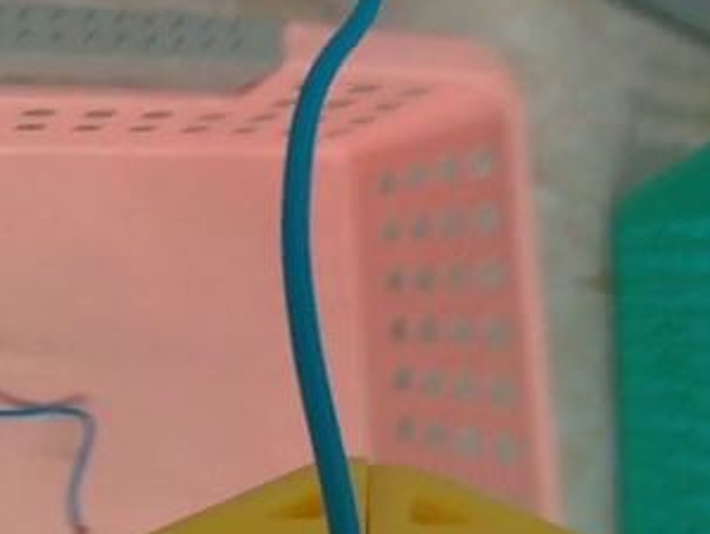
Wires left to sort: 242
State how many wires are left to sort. 242 wires
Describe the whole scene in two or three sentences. A blue cable runs down the middle of the view, passing in front of the yellow gripper tips at the bottom edge. Behind it is a blurry pink plastic basket with rows of holes in its sides, and a thin blue wire lies inside it at the lower left. A green object is partly visible at the right edge, and a grey strip with small marks sits at the top left.
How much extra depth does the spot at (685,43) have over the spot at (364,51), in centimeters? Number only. 16.3
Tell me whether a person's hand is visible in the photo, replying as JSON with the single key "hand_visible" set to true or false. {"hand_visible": false}
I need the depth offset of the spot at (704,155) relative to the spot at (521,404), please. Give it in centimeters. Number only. 6.0
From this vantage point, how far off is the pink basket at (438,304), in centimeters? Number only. 26.5
